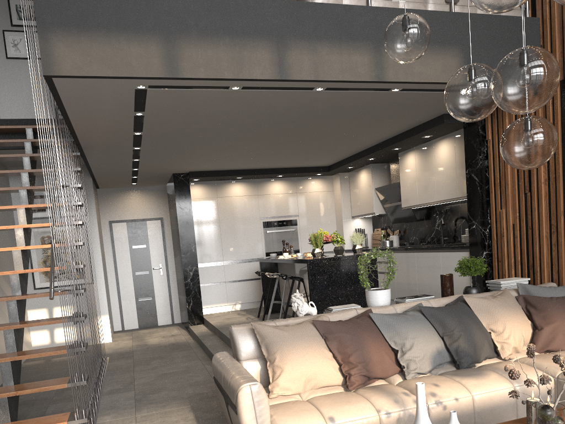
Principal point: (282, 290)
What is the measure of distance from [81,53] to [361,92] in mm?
2327

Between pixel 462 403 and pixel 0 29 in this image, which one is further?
pixel 0 29

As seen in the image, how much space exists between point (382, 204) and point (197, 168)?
10.2ft

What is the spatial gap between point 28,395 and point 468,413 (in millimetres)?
4407

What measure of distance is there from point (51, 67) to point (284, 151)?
3.88 m

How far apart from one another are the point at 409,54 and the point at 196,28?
222 centimetres

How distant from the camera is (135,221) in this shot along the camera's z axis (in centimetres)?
904

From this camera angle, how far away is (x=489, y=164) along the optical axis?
5.33m

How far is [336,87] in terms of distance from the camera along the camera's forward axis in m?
4.13

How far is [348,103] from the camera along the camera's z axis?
466 centimetres

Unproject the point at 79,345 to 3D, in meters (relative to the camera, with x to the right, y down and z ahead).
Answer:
(-1.70, 0.46, 4.03)

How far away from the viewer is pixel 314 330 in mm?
3329

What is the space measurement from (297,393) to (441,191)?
423cm

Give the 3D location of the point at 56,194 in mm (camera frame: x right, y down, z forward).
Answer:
(-1854, -788, 3962)

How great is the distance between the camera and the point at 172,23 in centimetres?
353

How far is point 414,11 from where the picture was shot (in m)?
4.12

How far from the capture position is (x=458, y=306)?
3.68 meters

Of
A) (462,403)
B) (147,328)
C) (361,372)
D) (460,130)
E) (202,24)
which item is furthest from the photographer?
(147,328)

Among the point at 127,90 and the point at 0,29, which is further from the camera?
the point at 0,29

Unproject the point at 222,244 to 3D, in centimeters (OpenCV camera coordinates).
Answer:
(-106, -81, 851)

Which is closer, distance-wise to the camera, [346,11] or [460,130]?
[346,11]

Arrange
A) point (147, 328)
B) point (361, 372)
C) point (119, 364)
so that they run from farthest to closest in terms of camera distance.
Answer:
1. point (147, 328)
2. point (119, 364)
3. point (361, 372)

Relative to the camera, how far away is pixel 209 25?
11.9 feet
